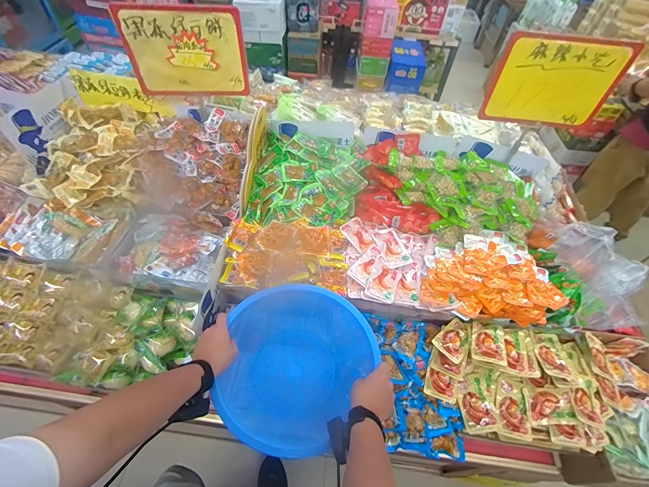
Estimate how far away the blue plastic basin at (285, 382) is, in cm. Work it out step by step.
Endpoints: (295, 283), (295, 459)
Actual size: about 39.8 cm
Size in pixels = 459 - 283 = 176 px
Focal length: about 320 px
Distance = focal length * actual size / size in pixels = 320 * 39.8 / 176 = 72.4 cm
